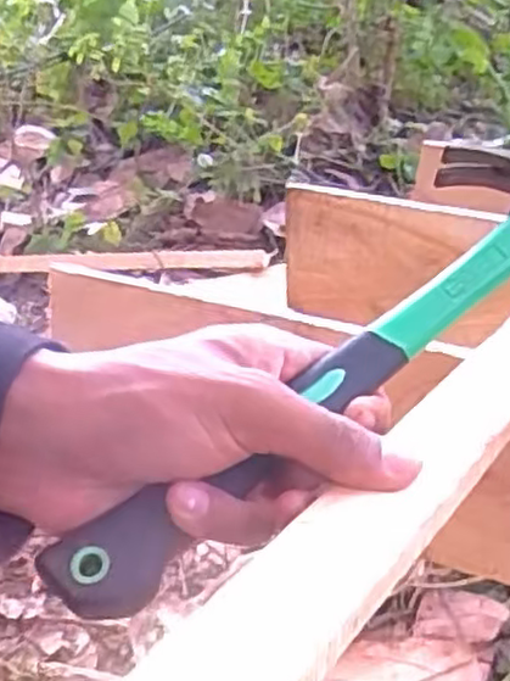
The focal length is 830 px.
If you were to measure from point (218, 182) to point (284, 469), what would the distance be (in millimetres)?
852

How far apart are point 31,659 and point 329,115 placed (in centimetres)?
88.6

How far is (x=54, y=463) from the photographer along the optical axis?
0.265 metres

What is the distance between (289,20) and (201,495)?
1.260 metres

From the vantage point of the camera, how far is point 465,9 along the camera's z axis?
193.7cm

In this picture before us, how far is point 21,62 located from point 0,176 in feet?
1.042

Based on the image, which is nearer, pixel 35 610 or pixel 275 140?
pixel 35 610

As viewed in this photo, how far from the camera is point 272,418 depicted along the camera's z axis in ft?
0.852

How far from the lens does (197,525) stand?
268mm

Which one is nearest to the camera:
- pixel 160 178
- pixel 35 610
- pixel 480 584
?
pixel 480 584

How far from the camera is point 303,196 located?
0.733 m

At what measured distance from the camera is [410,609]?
566mm

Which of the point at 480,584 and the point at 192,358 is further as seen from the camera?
the point at 480,584

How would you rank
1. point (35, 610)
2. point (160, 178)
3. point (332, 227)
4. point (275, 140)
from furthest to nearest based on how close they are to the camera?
point (160, 178)
point (275, 140)
point (332, 227)
point (35, 610)

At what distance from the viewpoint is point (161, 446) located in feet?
0.850

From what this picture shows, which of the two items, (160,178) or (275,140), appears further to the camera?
(160,178)

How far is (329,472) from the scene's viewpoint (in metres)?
0.268

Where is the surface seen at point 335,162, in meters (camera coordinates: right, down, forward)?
(0.112, -0.248, 1.147)

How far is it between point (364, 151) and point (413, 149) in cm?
6.8

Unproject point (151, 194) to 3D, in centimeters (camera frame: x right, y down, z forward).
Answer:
(-14.2, -20.1, 114.5)

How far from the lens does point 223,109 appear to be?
1140mm

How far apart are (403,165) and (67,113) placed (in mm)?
580

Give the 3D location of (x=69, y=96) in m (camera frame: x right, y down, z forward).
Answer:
(-0.326, -0.430, 1.472)
